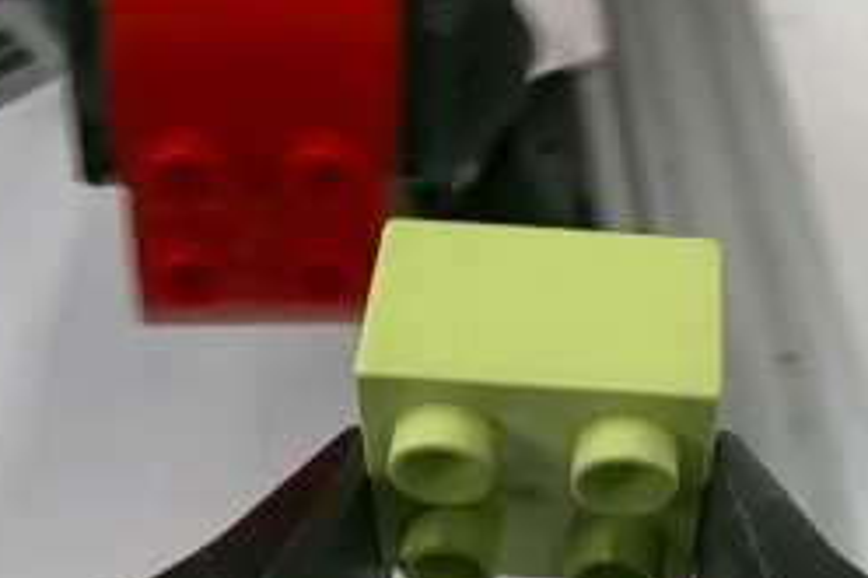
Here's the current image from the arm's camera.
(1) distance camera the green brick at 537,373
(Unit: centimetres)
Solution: roughly 11.6 cm
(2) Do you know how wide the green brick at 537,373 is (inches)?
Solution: roughly 1.2 in
